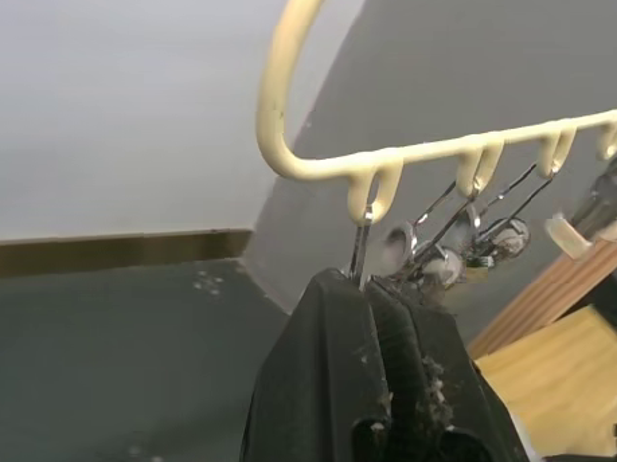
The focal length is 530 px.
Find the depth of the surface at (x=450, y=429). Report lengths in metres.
around 0.061 m
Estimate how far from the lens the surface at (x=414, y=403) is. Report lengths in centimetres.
around 6.5 cm
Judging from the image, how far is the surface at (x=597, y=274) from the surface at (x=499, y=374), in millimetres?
around 196 mm
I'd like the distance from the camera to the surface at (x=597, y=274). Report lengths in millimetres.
around 559 mm
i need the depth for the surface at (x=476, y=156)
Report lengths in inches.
around 5.0 in
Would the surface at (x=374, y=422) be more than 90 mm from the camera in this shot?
no
